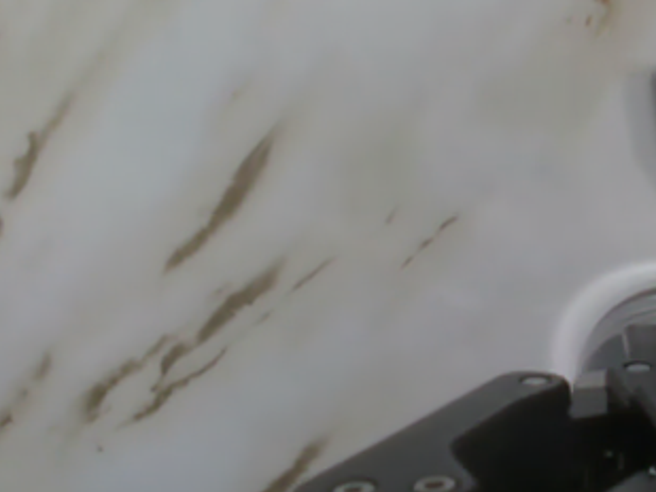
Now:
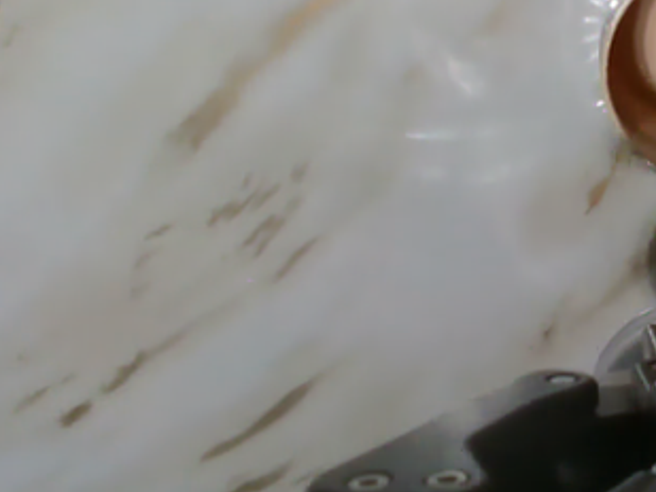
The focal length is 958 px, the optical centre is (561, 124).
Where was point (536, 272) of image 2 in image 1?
out of view
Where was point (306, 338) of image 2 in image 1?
[240, 74]
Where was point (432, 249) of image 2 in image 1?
out of view
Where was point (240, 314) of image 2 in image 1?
[137, 55]
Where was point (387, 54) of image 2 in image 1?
out of view
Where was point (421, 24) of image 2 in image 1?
out of view
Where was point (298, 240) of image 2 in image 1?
out of view
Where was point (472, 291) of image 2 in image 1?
out of view
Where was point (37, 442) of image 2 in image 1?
out of view
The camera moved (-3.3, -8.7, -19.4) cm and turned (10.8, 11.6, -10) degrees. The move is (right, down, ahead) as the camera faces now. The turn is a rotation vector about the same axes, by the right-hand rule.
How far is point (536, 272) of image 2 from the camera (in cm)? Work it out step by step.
Same point in image 1: out of view, so can't triangulate
Depth ≈ 45.3 cm
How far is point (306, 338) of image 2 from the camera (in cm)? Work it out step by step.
Same point in image 1: (240, 74)
Lens distortion: small
Without the rotation = (240, 74) rotated by (-10.8, -11.6, 10) degrees = (4, 180)
Disparity in x = 4 - 306 = -302 px
Pixels from centre = 4 - 561 = -557 px
Depth = (focal length × move right - pixels from centre × move ahead) / disparity = (958 × (-3.3) - (-557) × (-19.4)) / (-302) = (-3161.4 - 10805.8) / (-302) = -13967.2 / (-302) = 46.2 cm
